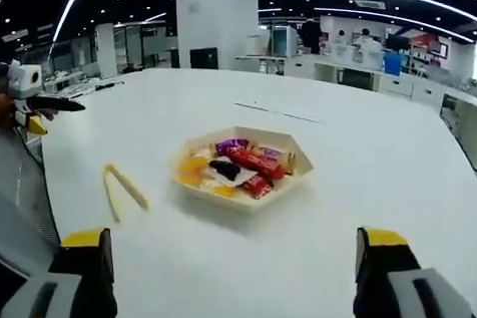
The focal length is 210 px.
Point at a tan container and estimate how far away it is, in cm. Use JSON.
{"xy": [244, 203], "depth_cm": 22.7}
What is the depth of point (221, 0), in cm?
268.5
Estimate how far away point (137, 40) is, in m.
5.226
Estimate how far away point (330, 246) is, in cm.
19.5
